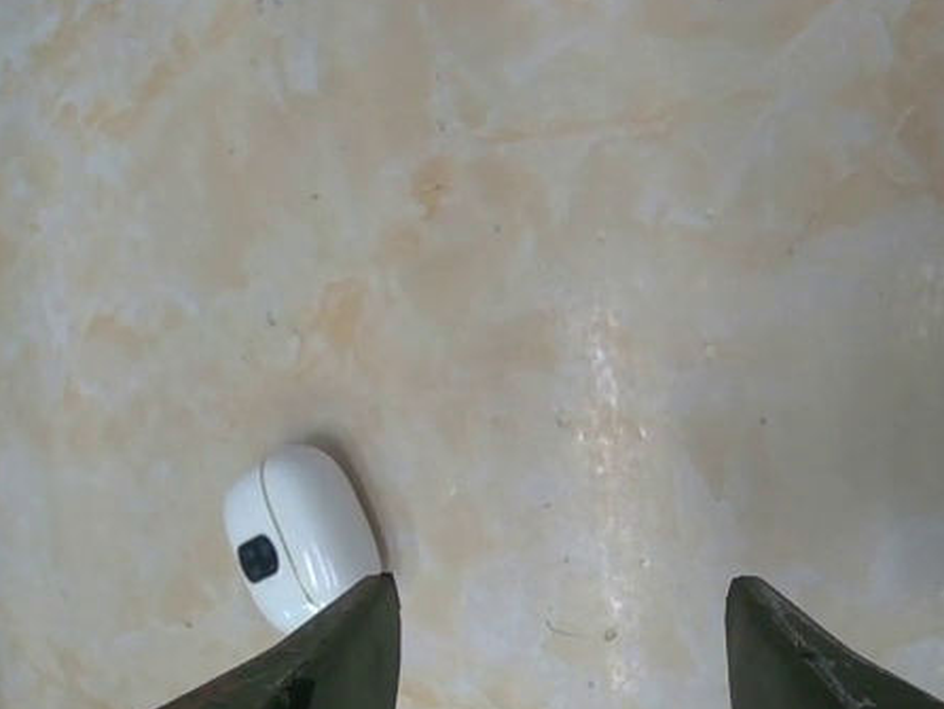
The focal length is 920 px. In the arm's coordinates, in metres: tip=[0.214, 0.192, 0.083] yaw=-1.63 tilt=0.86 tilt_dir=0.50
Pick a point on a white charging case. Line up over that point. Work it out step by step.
White charging case: at (299, 525)
Spot straight below the gripper: (733, 514)
Offset right in the picture ≈ -0.116 m
Offset up in the picture ≈ -0.014 m
Picture right, in the arm's axes = (cos(yaw), sin(yaw)) = (cos(-1.63), sin(-1.63)) = (-0.059, -0.998)
Picture up, in the arm's axes = (-sin(yaw), cos(yaw)) = (0.998, -0.059)
Move = offset right * picture right + offset up * picture up = -0.116 * (-0.059, -0.998) + (-0.014) * (0.998, -0.059) = (-0.007, 0.117) m
New position = tip + move = (0.214, 0.192) + (-0.007, 0.117) = (0.207, 0.309) m
Distance to move = sqrt((-0.007)^2 + 0.117^2) = 0.117 m
Lined up before moving (within 0.02 m)? 0.117 >= 0.02, so no
